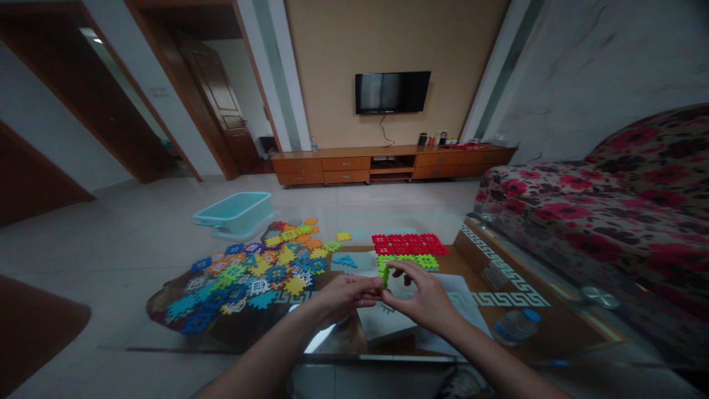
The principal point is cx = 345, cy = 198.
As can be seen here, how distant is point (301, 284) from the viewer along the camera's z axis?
447 mm

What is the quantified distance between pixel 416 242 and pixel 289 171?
68.65 inches

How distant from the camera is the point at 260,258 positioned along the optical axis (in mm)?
536

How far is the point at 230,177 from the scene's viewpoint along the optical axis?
2.621 metres

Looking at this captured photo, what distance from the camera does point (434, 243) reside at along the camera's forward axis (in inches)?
22.22

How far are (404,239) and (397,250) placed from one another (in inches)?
2.73

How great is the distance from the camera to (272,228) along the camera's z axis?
0.810 m

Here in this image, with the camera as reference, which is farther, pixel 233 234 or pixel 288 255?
pixel 233 234

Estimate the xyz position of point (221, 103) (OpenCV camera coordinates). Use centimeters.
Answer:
(-155.7, -158.9, 215.6)

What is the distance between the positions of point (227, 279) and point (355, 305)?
1.215ft

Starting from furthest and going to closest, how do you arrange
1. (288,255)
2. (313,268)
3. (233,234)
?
(233,234), (288,255), (313,268)

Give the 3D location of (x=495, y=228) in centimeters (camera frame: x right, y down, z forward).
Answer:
(98.0, 25.5, 111.6)

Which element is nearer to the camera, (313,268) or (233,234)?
(313,268)

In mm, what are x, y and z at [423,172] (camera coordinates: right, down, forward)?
(876, -383, 1918)

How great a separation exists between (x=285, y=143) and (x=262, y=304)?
6.996 ft

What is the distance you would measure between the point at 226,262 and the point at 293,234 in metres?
0.224

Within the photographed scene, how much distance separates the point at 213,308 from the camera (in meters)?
0.406

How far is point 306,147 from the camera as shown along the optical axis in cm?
208.0

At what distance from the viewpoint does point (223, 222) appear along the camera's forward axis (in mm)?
582

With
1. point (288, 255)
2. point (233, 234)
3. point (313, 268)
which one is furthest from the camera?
point (233, 234)

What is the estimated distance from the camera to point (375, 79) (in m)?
3.363

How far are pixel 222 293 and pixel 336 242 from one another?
34.3cm
